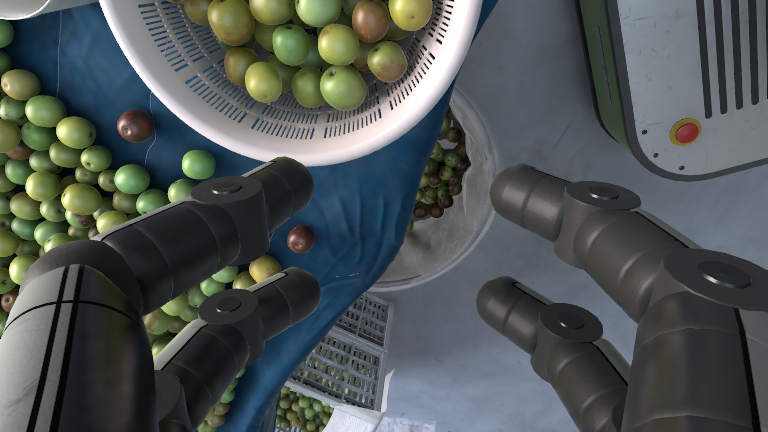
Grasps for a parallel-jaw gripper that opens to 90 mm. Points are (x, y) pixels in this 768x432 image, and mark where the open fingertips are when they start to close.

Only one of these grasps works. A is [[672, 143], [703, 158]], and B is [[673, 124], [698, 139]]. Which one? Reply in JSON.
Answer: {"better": "B", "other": "slips"}

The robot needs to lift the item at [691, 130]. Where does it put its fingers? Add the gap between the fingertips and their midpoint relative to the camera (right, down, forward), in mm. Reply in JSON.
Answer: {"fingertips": [[671, 146], [699, 117]], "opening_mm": 57, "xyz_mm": [494, -137, 748]}

